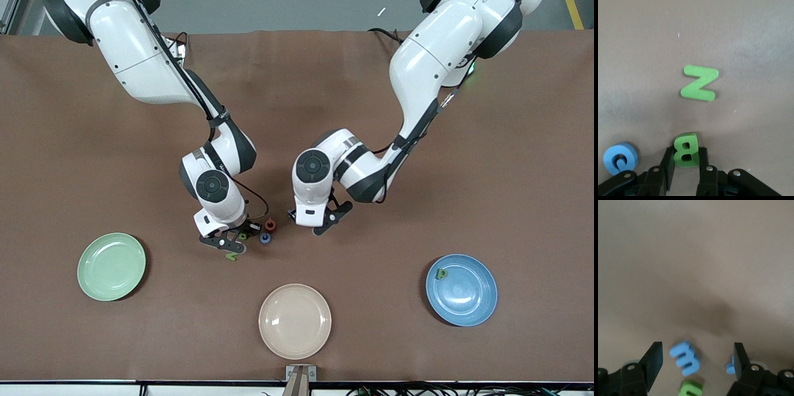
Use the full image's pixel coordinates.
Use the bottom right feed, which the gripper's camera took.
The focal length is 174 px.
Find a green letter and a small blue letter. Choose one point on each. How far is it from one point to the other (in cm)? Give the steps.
Green letter: at (690, 389), depth ≈ 20.0 cm
Small blue letter: at (730, 367), depth ≈ 19.2 cm
Gap in the image plane ≈ 5.3 cm
Depth gap = 20.0 − 19.2 = 0.8 cm
Distance = √(gap in the image plane² + depth gap²) = √(5.3² + 0.8²) = 5.4 cm
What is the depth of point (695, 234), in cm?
17.4
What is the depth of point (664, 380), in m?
0.21
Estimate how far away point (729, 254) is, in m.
0.18
